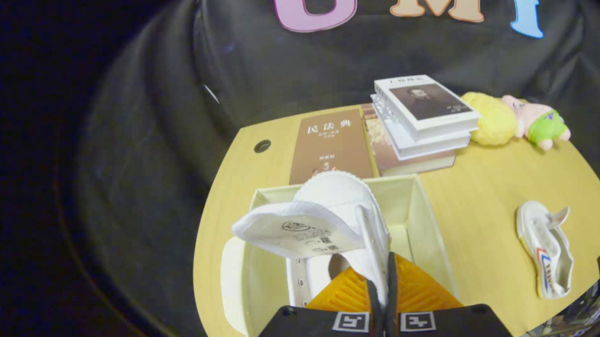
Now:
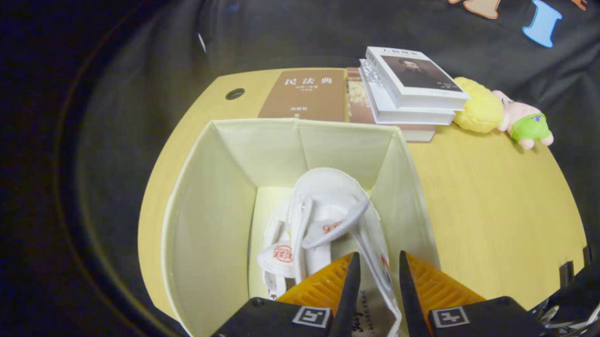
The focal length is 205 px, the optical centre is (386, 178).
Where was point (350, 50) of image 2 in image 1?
[359, 82]
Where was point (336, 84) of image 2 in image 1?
[355, 126]
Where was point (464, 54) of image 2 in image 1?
[466, 65]
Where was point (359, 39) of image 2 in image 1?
[365, 71]
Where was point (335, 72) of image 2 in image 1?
[351, 112]
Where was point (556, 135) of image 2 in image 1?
[572, 128]
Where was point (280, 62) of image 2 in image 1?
[297, 106]
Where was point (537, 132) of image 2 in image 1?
[553, 130]
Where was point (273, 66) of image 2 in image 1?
[291, 112]
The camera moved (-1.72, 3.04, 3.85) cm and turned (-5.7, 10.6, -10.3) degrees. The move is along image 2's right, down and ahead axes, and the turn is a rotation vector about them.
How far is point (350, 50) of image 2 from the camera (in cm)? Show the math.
In image 1: (359, 82)
Lens distortion: too large to triangulate
Depth: about 59.7 cm
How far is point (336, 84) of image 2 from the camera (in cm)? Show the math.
In image 1: (355, 126)
Lens distortion: too large to triangulate
Depth: about 42.0 cm
